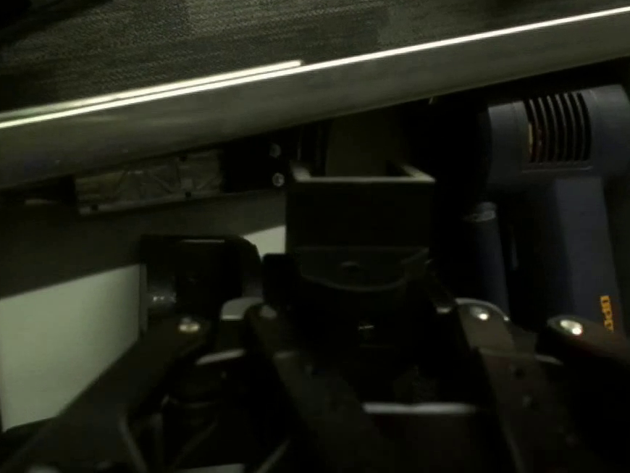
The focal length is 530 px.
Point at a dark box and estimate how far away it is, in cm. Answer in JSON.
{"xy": [360, 220], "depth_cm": 15.2}
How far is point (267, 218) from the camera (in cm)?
24.2
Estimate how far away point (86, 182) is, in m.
0.206
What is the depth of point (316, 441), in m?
0.077
